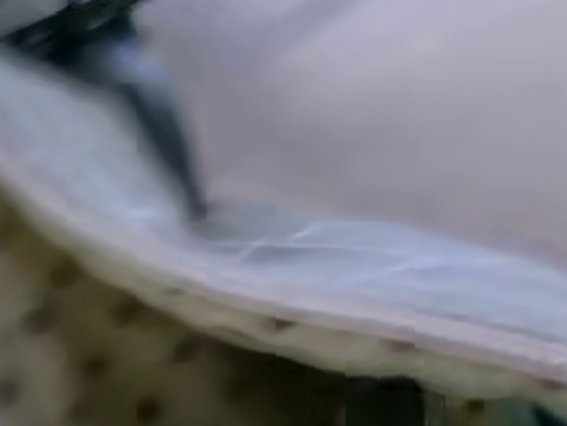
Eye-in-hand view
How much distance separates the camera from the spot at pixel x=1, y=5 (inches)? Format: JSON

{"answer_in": 8.2}

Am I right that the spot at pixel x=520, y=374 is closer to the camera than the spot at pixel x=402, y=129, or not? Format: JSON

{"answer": true}

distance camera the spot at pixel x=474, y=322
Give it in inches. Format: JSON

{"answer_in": 2.5}

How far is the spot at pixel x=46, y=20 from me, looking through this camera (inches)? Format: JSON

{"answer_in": 8.3}

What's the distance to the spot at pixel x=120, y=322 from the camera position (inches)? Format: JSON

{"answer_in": 4.0}

